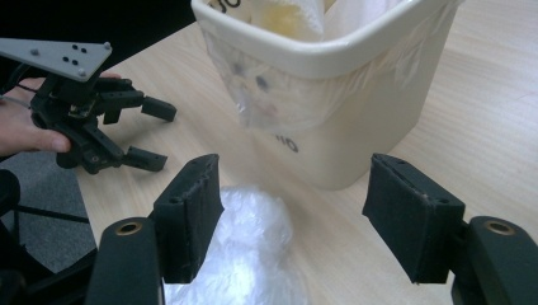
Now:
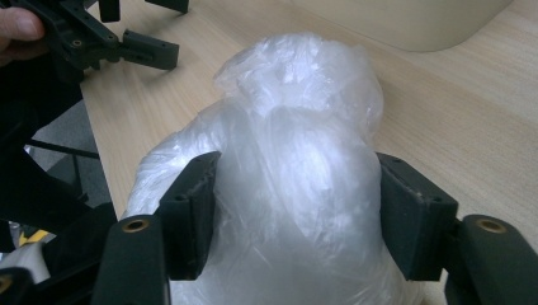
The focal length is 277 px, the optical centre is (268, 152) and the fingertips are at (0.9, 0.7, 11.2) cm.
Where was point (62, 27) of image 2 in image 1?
[86, 147]
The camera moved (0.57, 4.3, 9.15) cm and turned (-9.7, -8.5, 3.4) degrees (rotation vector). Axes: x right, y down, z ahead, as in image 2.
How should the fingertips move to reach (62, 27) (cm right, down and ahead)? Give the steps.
Same point in image 1: (86, 147)
Lens distortion: small
Without the rotation = (86, 147) rotated by (9.7, 8.5, -3.4) degrees = (137, 111)
Parallax in y = 111 − 27 = 84 px
Pixels from centre = 111 − 152 = -41 px
Depth = (focal length × move down − pixels from centre × move ahead) / parallax = (277 × 4.3 − (-41) × 9.15) / 84 = (1191.1 − (-375.15)) / 84 = 1566.25 / 84 = 18.6 cm
Right of the camera ≈ -14.0 cm
Down from the camera ≈ -8.5 cm
Offset = (right, down, depth) − fingertips = (-14.0, -8.5, 18.6) − (0.9, 0.7, 11.2) = (-14.9, -9.2, 7.4) cm
Would the fingertips close on that exact spot? no
